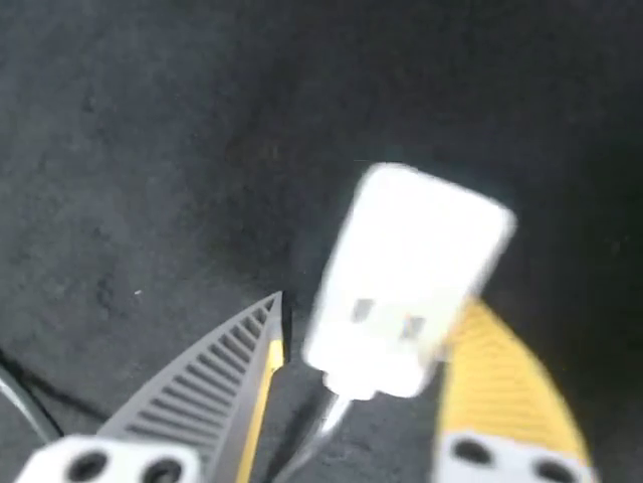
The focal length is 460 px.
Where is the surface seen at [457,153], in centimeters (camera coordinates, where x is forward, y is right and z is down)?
(11.1, 3.6, -2.0)

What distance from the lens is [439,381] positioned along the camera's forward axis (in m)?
0.13

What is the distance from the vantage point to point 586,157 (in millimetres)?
108

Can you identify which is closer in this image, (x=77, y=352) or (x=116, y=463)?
(x=116, y=463)

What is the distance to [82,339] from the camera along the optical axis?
14.1 cm

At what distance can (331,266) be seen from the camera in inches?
4.87

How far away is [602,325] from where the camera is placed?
11.9 cm

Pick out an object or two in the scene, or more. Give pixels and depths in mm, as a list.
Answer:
- white outlet socket (412, 262): 100 mm

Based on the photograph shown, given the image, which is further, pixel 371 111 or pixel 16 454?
pixel 16 454

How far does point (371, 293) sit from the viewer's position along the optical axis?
0.349ft

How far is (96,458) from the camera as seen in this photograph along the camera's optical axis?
7.3 cm

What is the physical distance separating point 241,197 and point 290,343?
0.04 m

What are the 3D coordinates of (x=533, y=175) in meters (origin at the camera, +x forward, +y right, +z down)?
(0.110, 0.054, -0.015)

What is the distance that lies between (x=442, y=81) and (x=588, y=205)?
0.05 meters

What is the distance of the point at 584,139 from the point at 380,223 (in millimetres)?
53

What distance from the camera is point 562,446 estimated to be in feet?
0.25

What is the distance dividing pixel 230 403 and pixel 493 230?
63 millimetres

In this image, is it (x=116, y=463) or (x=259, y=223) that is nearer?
(x=116, y=463)
